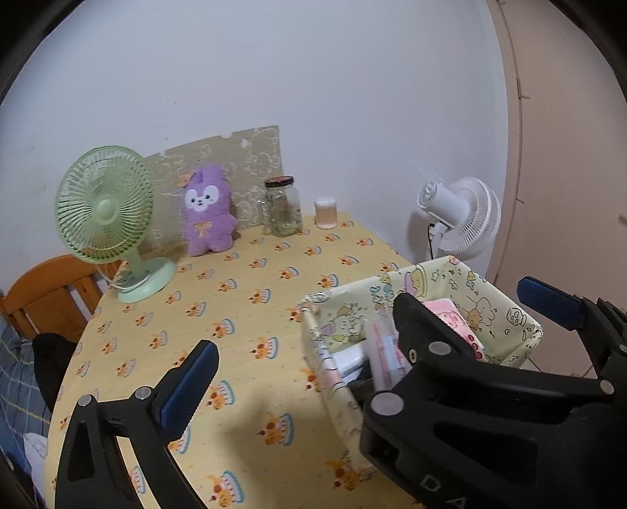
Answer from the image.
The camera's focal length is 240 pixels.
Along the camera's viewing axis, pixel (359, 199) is 72.6 cm out.
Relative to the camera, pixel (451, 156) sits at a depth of 73.6 cm.
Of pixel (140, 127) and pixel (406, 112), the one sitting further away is pixel (406, 112).
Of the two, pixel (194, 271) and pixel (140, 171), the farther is pixel (194, 271).
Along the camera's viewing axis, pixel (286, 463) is 17.1 cm out.
